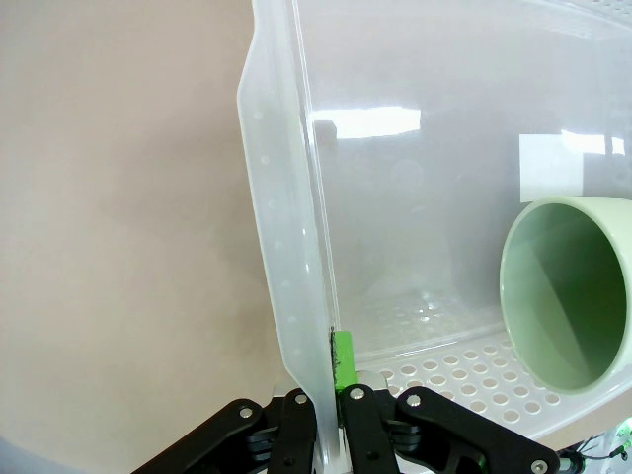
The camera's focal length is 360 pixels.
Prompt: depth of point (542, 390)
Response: 0.154 metres.

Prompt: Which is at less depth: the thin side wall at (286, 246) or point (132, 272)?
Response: The thin side wall at (286, 246).

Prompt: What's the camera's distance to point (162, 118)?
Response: 0.168 metres.

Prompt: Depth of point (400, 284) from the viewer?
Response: 0.197 metres.

